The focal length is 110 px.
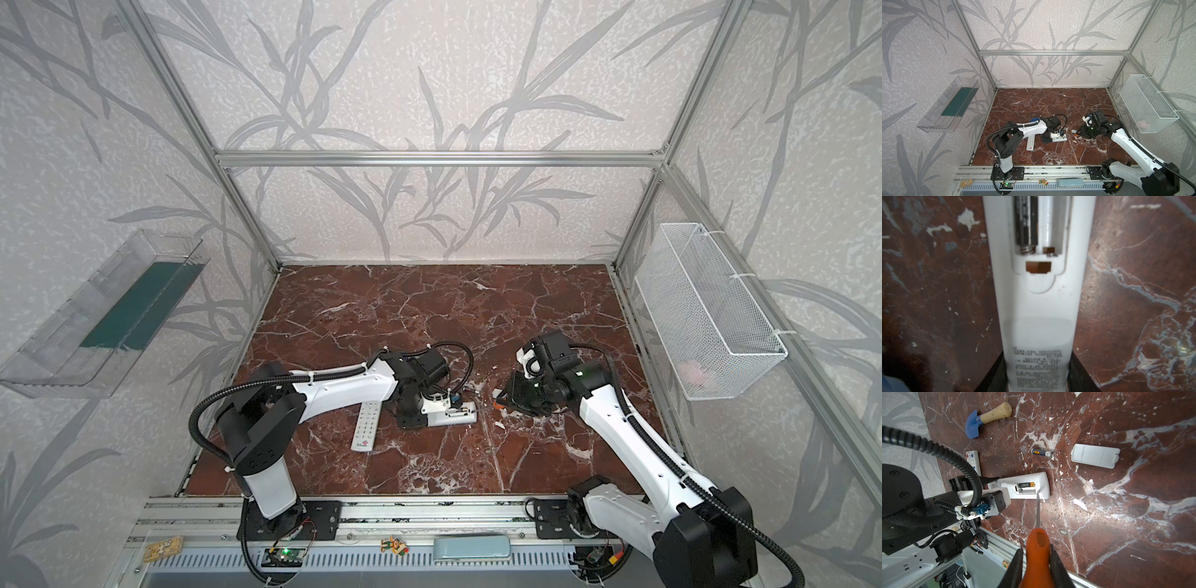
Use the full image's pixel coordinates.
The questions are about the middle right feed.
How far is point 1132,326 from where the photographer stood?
8.7cm

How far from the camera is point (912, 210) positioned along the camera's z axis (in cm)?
6.5

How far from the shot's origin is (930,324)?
0.321ft

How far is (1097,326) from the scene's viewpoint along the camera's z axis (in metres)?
0.089

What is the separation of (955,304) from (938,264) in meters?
0.030

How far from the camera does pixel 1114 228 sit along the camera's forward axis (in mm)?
62

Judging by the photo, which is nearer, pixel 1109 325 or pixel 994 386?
pixel 994 386

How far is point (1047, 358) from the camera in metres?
0.075

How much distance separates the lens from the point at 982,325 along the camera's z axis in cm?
9.5

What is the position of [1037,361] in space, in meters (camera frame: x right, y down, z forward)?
(-0.001, 0.044, 0.076)

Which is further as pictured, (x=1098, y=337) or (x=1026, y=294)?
(x=1098, y=337)

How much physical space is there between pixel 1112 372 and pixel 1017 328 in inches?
4.28

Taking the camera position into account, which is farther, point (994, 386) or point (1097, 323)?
point (1097, 323)

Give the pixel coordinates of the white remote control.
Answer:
(1038, 306)

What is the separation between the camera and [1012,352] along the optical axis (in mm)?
75

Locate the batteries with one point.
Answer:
[1026,221]

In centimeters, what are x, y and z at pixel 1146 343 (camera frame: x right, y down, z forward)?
(9.1, 3.9, 9.2)

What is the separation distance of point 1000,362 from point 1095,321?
77 mm
